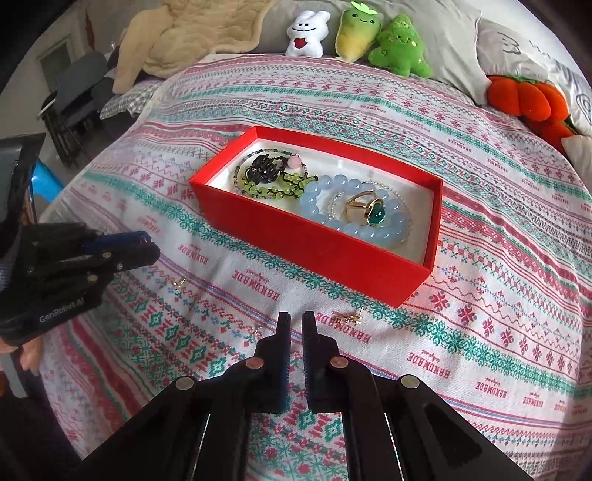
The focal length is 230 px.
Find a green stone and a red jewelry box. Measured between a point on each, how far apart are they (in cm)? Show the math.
Green stone: pixel (377, 212), depth: about 14.9 cm
Red jewelry box: pixel (365, 268), depth: about 14.0 cm
Difference across the image: about 4.0 cm
Depth difference = 14.9 - 14.0 = 0.9 cm
Straight-line distance = sqrt(difference across the image^2 + depth difference^2) = sqrt(4.0^2 + 0.9^2) = 4.1 cm
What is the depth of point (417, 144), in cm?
24.8
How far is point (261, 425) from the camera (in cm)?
12.0
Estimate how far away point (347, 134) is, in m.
0.248
